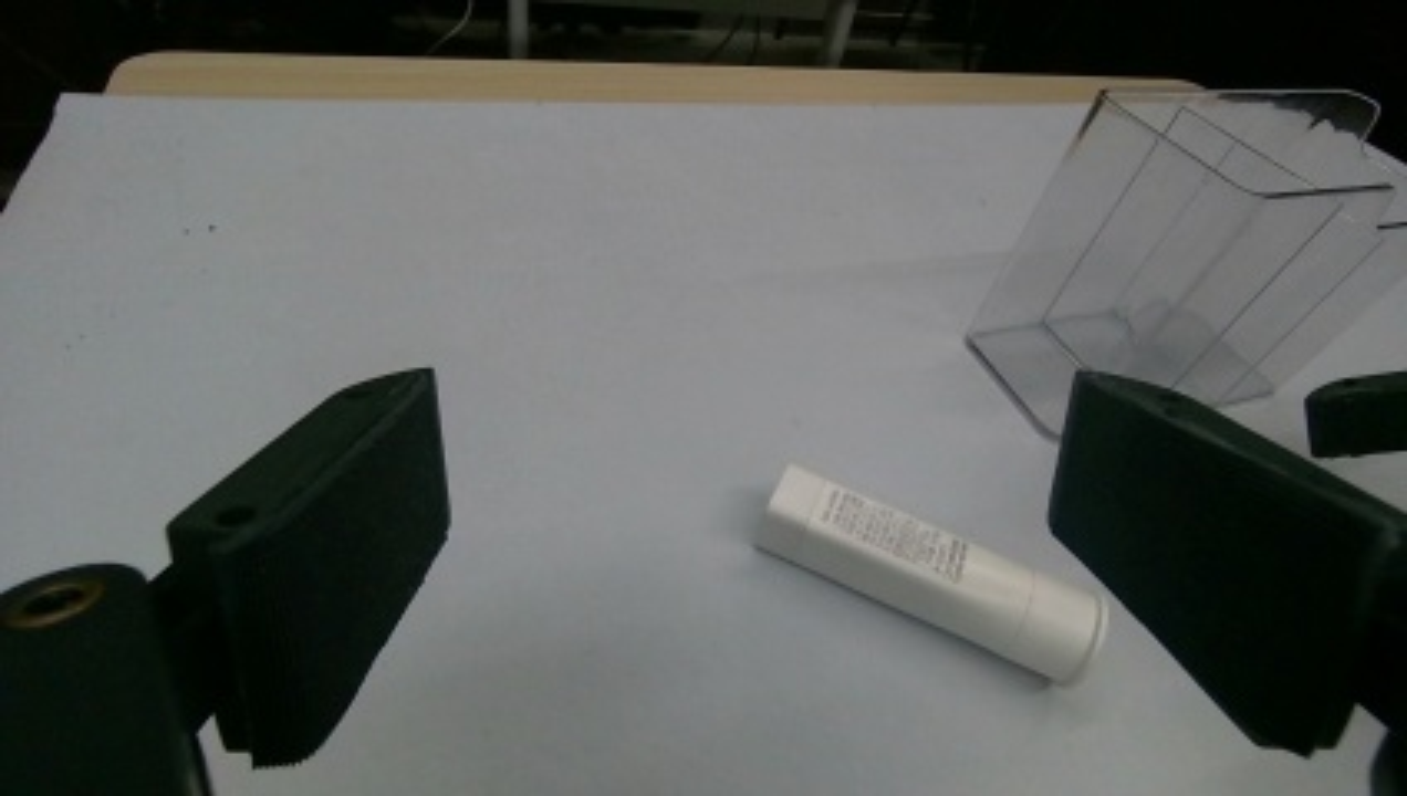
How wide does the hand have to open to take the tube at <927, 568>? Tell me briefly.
A grasp on the tube at <927, 568> requires a jaw opening of about 25 mm.
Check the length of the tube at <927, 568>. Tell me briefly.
The span of the tube at <927, 568> along its longest direction is 90 mm.
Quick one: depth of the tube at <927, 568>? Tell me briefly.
The tube at <927, 568> lies at roughly 190 mm from the camera.
